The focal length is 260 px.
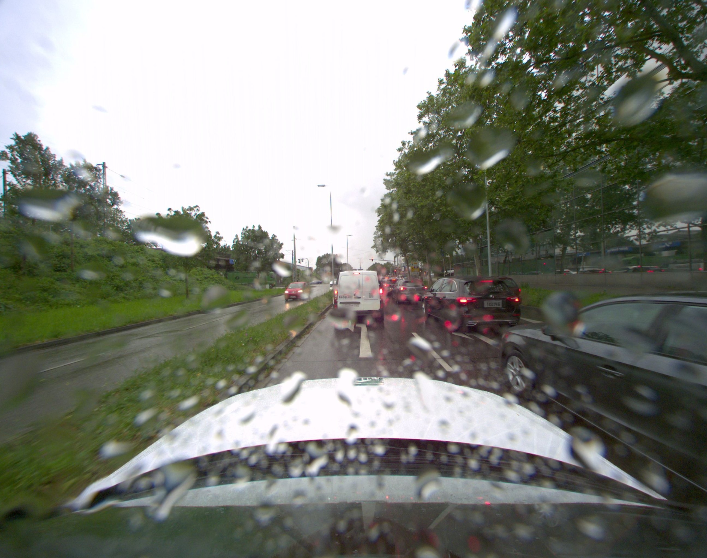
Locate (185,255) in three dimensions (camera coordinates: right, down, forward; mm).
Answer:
(-15256, -1882, 23371)

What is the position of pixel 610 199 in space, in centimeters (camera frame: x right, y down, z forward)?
(2292, -699, 2403)

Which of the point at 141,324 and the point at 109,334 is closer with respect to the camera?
the point at 109,334

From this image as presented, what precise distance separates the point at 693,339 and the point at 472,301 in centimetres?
485

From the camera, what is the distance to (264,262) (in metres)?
34.0

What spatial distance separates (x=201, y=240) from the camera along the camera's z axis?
64.8ft

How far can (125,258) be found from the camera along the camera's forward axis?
25.1 meters

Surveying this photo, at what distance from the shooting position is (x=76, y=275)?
1868 centimetres

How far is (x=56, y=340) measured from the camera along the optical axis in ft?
27.4

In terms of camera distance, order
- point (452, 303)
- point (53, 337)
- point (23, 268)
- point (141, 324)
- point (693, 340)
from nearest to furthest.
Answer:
1. point (693, 340)
2. point (452, 303)
3. point (53, 337)
4. point (141, 324)
5. point (23, 268)

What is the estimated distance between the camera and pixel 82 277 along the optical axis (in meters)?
18.8

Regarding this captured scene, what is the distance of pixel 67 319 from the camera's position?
11.2 m

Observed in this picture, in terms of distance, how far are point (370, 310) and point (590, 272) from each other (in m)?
22.1

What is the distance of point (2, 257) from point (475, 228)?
3002 cm

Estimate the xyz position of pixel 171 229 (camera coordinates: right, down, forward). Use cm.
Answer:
(-1381, -351, 1951)

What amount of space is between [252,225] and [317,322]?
98.3 feet

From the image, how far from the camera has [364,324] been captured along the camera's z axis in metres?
8.69

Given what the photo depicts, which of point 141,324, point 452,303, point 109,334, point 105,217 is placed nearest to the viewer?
point 452,303

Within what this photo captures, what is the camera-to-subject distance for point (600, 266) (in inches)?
803

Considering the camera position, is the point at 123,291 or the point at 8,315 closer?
the point at 8,315

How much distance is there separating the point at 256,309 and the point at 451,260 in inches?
2747

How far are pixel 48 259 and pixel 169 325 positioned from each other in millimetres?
14060

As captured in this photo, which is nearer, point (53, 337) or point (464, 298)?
point (464, 298)
